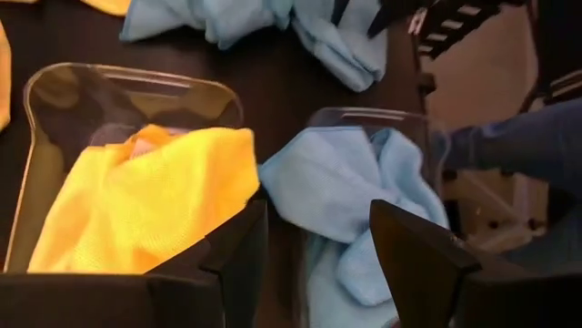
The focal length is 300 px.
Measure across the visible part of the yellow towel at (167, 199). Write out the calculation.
Actual size ≈ 17.3 cm
Opposite edges: (56, 199), (247, 199)
Apparent size = 247 - 56 = 191 px
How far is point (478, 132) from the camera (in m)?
1.06
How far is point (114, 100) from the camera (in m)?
0.29
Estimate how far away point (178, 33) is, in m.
0.38
